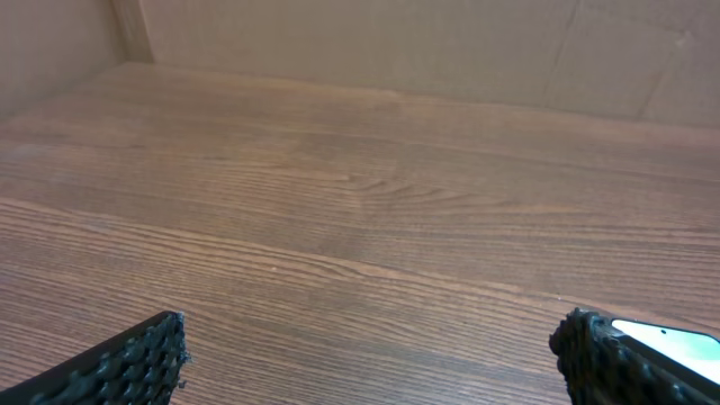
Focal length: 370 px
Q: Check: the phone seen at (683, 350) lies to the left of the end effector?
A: No.
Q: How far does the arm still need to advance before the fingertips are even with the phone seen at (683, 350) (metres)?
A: 0.109
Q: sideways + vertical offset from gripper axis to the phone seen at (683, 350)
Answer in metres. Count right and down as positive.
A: [0.223, 0.129]
